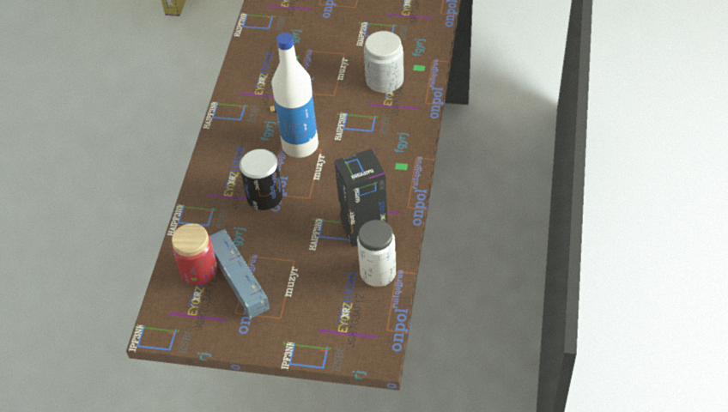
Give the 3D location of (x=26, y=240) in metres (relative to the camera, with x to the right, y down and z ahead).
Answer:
(-0.934, 0.096, 2.978)

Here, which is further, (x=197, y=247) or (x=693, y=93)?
(x=693, y=93)

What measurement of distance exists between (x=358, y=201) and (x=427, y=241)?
0.944 metres

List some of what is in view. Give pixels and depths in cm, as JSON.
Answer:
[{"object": "jar", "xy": [384, 62], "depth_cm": 226.5}]

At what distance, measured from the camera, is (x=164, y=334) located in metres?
1.991

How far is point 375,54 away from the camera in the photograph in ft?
7.400

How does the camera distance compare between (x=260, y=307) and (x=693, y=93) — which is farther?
(x=693, y=93)

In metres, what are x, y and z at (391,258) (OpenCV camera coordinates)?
(0.051, 0.097, 1.980)

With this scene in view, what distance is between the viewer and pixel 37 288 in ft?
9.437

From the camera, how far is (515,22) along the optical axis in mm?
3418

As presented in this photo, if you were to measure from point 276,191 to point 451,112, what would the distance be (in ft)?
3.872

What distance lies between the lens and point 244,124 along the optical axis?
7.558ft

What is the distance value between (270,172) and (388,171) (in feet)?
0.862

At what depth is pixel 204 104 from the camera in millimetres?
3265

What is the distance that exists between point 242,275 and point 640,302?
1.200 metres

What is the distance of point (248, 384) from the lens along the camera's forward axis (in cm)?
266.8

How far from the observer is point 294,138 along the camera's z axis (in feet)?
7.195

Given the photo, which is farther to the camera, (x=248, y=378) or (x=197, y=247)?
(x=248, y=378)
